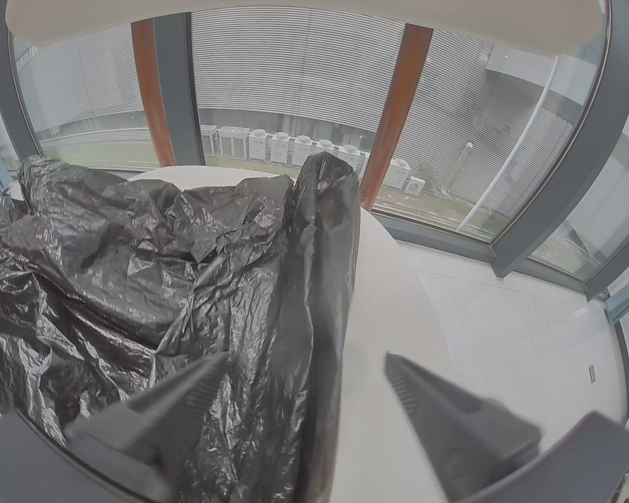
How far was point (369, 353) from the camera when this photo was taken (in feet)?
0.379

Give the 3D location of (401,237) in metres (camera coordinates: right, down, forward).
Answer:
(0.368, -0.059, 0.856)

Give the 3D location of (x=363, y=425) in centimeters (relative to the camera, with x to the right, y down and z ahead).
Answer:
(2.7, 8.9, 8.7)

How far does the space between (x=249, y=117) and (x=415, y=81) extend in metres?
0.616

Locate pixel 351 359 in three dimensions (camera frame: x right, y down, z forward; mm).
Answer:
(22, 62, 111)

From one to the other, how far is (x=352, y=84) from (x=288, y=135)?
0.879 ft

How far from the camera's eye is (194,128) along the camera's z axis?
610 mm

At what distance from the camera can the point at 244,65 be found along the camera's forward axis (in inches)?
19.00

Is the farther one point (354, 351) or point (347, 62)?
point (347, 62)

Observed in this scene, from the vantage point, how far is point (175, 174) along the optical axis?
0.636 feet

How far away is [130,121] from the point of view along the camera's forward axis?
1.863ft

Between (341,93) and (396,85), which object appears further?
(341,93)

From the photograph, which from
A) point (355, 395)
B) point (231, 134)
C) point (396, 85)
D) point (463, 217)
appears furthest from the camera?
point (463, 217)

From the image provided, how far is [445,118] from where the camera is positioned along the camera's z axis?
0.546m

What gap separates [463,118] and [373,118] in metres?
0.305

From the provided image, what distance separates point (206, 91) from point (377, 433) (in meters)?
0.872

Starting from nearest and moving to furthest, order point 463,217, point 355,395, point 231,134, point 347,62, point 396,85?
point 355,395, point 396,85, point 347,62, point 231,134, point 463,217

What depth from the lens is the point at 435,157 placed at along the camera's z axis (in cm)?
65.4

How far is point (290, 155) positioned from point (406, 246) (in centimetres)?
59.4

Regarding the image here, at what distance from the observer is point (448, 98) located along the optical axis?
495mm

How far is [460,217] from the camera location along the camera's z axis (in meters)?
0.831

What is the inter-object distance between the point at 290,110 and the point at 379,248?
629 millimetres
